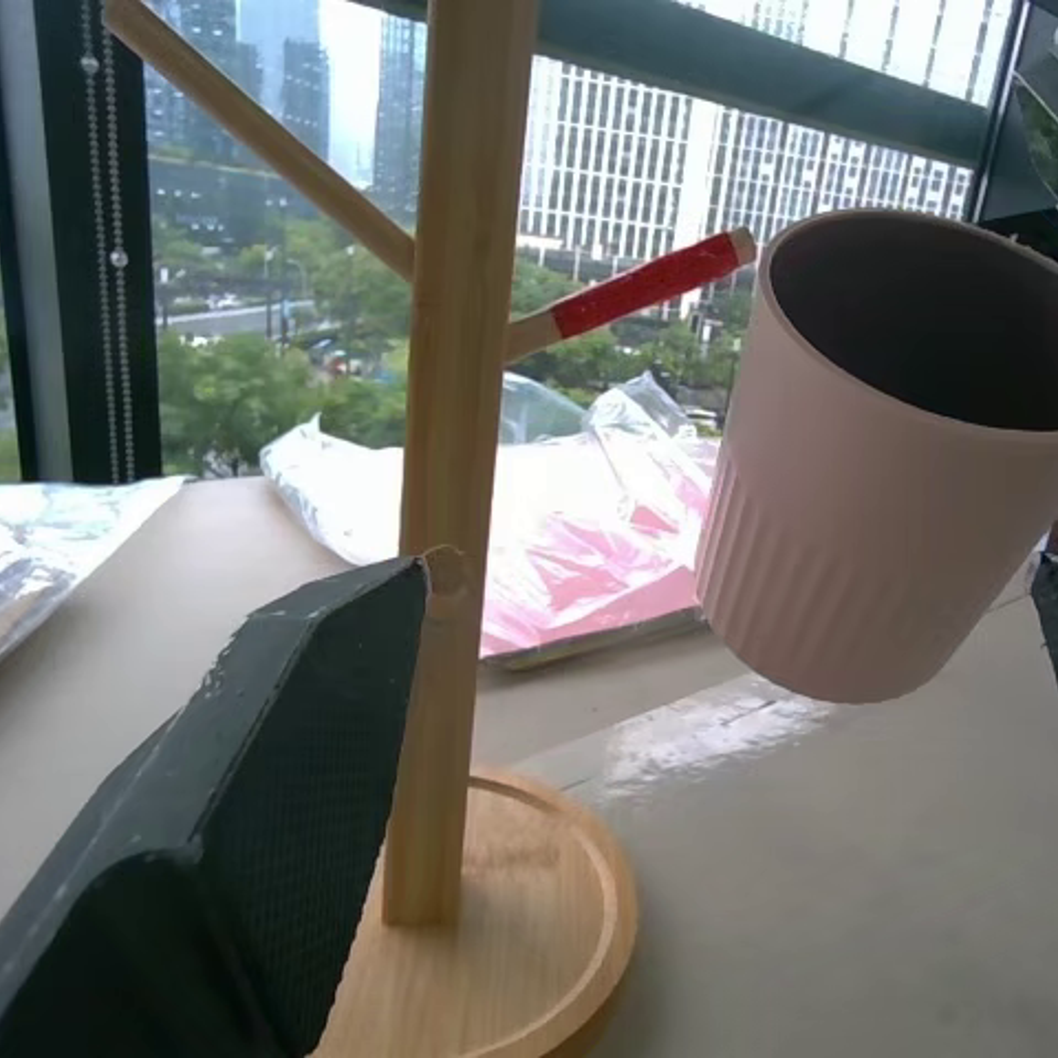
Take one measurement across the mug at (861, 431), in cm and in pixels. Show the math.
True size ≈ 7.6 cm
Endpoints: (745, 343), (1025, 557)
Apparent size = √((1025 - 745)² + (557 - 343)²) = 352 px
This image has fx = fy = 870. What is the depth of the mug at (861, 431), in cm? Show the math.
Distance = focal length × true size / apparent size = 870 × 7.6 / 352 = 18.8 cm
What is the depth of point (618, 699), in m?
0.409
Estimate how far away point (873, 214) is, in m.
0.187
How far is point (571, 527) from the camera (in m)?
0.536
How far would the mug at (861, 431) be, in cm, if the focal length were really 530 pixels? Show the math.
Distance = focal length × true size / apparent size = 530 × 7.6 / 352 = 11.4 cm
